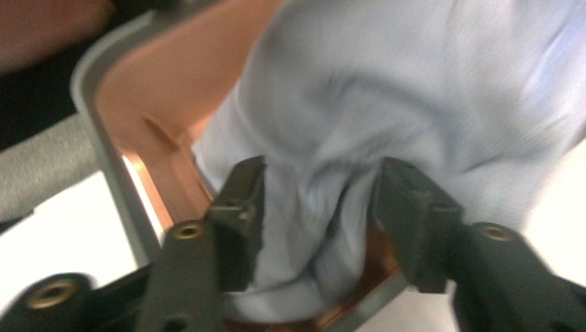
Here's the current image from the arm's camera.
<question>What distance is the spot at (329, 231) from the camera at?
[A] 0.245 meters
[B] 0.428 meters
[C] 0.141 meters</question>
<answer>C</answer>
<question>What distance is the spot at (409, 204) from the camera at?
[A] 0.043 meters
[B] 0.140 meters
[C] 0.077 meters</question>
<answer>C</answer>
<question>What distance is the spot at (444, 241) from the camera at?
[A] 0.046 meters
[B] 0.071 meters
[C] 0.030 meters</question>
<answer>B</answer>
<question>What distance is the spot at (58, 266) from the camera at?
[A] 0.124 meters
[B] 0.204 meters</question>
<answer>B</answer>
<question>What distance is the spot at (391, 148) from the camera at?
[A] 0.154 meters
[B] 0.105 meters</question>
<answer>B</answer>
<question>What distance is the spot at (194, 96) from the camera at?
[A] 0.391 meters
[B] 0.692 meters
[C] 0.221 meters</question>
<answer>C</answer>
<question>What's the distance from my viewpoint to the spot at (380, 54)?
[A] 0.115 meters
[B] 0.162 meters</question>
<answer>A</answer>
